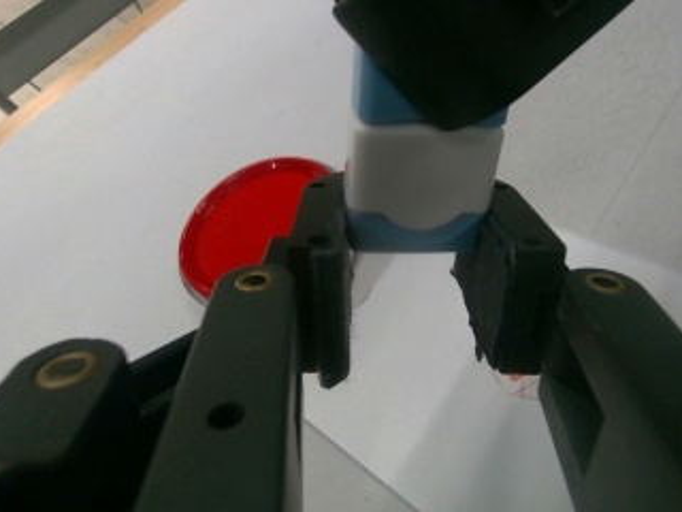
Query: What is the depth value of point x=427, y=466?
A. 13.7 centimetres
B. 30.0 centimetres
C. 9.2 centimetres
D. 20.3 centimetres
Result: A
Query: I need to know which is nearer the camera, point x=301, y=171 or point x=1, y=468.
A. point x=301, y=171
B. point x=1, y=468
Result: B
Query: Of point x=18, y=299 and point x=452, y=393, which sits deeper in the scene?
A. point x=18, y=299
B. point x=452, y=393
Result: A
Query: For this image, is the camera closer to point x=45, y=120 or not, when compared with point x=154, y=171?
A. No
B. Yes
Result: A
